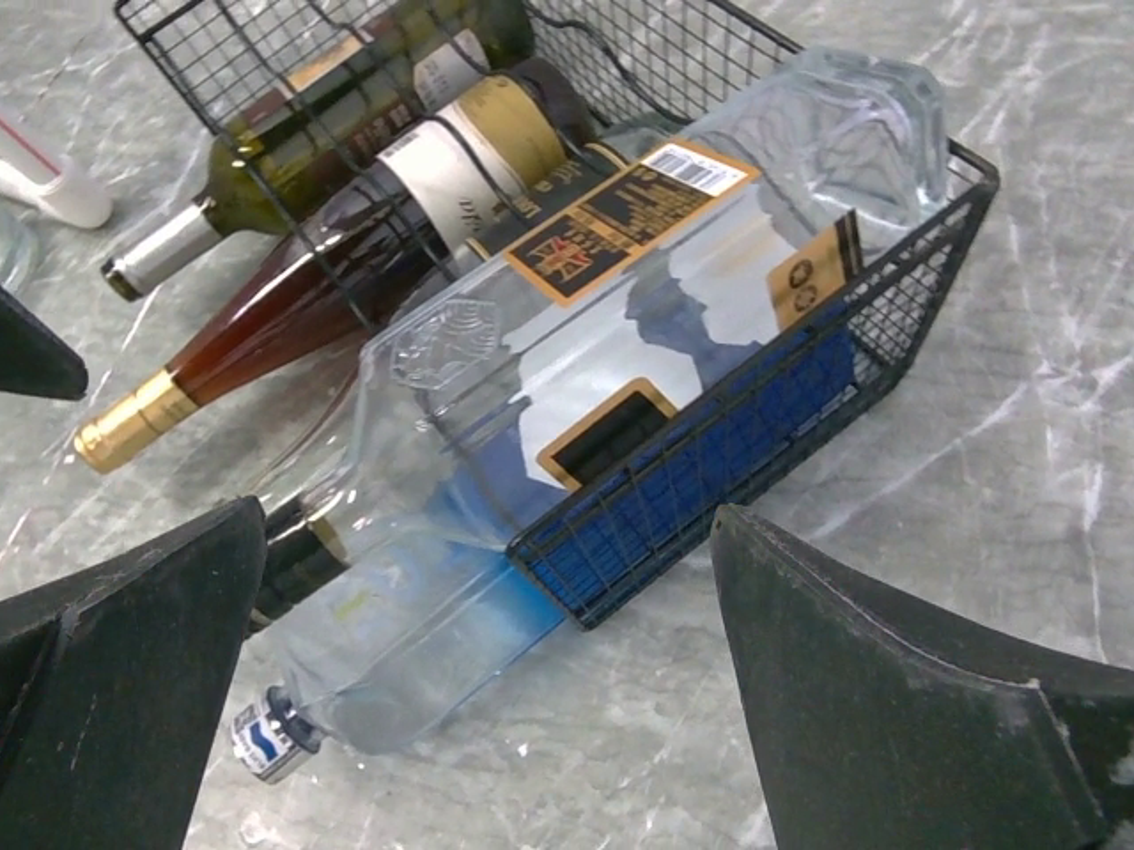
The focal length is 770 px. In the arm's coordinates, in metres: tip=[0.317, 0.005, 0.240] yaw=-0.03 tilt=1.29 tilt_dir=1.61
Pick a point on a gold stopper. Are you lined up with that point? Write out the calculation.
Gold stopper: at (158, 406)
Where the gripper would land if it went straight down: (623, 657)
Gap right in the picture ≈ -0.228 m
Gap up in the picture ≈ 0.125 m
Picture right, in the arm's axes = (cos(yaw), sin(yaw)) = (cos(-0.03), sin(-0.03)) = (1.000, -0.030)
Picture up, in the arm's axes = (-sin(yaw), cos(yaw)) = (0.030, 1.000)
Move = gap right * picture right + gap up * picture up = -0.228 * (1.000, -0.030) + 0.125 * (0.030, 1.000) = (-0.224, 0.132) m
New position = tip + move = (0.317, 0.005) + (-0.224, 0.132) = (0.093, 0.137) m
Length of the move = sqrt((-0.224)^2 + 0.132^2) = 0.260 m
Lined up (within 0.02 m)? 0.260 >= 0.02, so no
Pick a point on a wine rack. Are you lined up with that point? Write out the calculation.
Wine rack: at (658, 57)
Where the gripper would land if it went straight down: (623, 657)
Gap right in the picture ≈ 0.043 m
Gap up in the picture ≈ 0.361 m
Picture right, in the arm's axes = (cos(yaw), sin(yaw)) = (cos(-0.03), sin(-0.03)) = (1.000, -0.030)
Picture up, in the arm's axes = (-sin(yaw), cos(yaw)) = (0.030, 1.000)
Move = gap right * picture right + gap up * picture up = 0.043 * (1.000, -0.030) + 0.361 * (0.030, 1.000) = (0.054, 0.360) m
New position = tip + move = (0.317, 0.005) + (0.054, 0.360) = (0.371, 0.365) m
Length of the move = sqrt(0.054^2 + 0.360^2) = 0.364 m
Lined up (within 0.02 m)? 0.364 >= 0.02, so no
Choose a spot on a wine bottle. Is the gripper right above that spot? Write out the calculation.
Wine bottle: at (419, 202)
Where the gripper would land if it went straight down: (623, 657)
Gap right in the picture ≈ -0.083 m
Gap up in the picture ≈ 0.217 m
Picture right, in the arm's axes = (cos(yaw), sin(yaw)) = (cos(-0.03), sin(-0.03)) = (1.000, -0.030)
Picture up, in the arm's axes = (-sin(yaw), cos(yaw)) = (0.030, 1.000)
Move = gap right * picture right + gap up * picture up = -0.083 * (1.000, -0.030) + 0.217 * (0.030, 1.000) = (-0.076, 0.219) m
New position = tip + move = (0.317, 0.005) + (-0.076, 0.219) = (0.241, 0.224) m
Length of the move = sqrt((-0.076)^2 + 0.219^2) = 0.232 m
Lined up (within 0.02 m)? 0.232 >= 0.02, so no
